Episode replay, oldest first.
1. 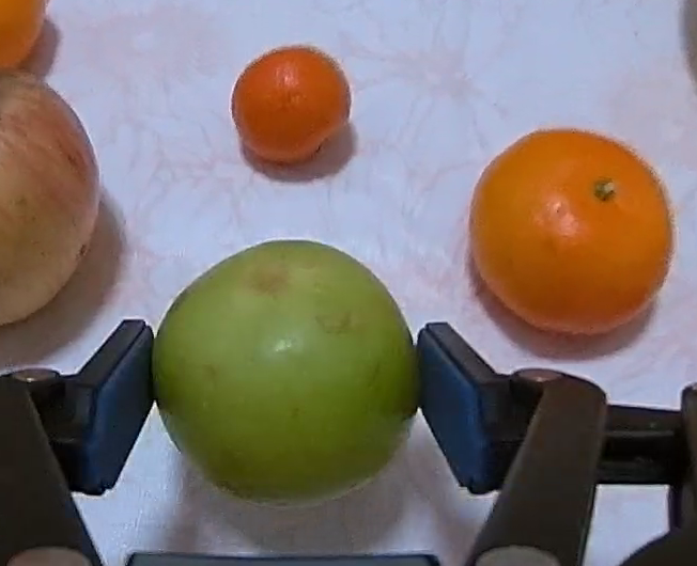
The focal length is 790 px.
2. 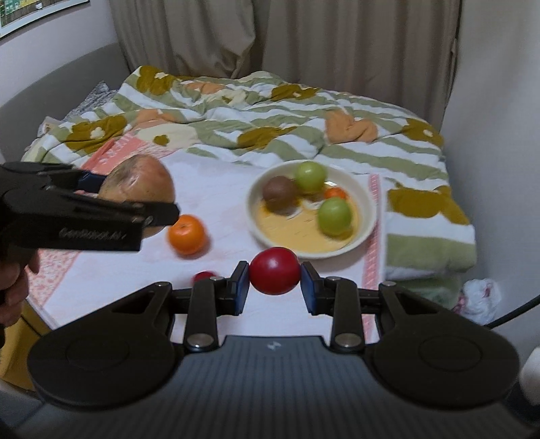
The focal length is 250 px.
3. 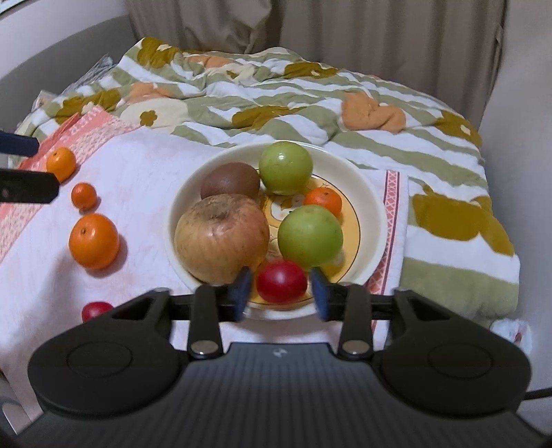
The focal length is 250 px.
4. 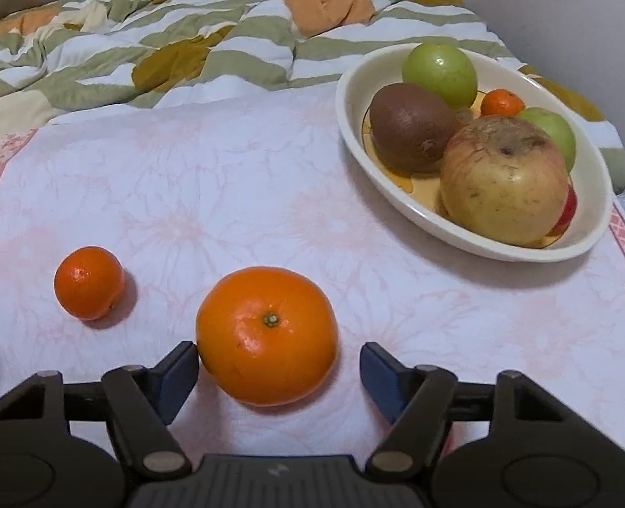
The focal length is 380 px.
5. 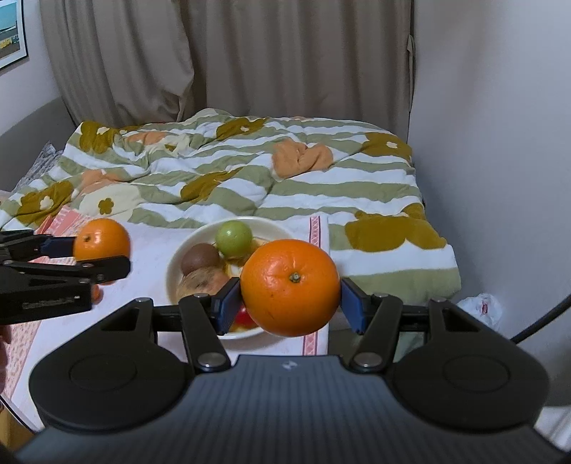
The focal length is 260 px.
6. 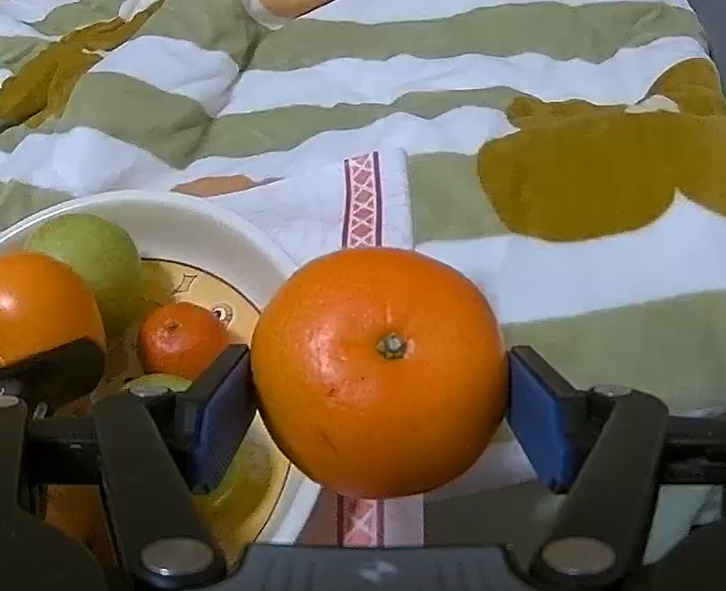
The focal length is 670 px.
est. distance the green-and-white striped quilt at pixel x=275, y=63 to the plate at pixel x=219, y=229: 45.7 centimeters
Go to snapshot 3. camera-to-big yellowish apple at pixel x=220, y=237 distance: 16.7 centimeters
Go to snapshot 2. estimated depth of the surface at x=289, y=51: 126.6 centimeters
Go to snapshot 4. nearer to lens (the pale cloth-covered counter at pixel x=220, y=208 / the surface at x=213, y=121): The pale cloth-covered counter at pixel x=220, y=208
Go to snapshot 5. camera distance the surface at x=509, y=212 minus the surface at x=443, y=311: 42.1 centimeters
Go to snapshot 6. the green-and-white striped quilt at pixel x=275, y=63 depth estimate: 68.5 centimeters
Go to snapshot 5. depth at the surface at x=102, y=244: 17.6 centimeters
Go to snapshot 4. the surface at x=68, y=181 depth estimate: 22.9 centimeters
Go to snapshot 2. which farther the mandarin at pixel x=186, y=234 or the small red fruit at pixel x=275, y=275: The mandarin
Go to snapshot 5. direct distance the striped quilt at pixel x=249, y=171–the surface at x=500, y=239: 77.4 centimeters
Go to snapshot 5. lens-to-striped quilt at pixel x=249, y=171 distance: 84.0 centimeters
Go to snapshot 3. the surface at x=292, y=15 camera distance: 102.6 centimeters
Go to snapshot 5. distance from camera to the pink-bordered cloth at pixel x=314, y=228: 44.2 centimeters
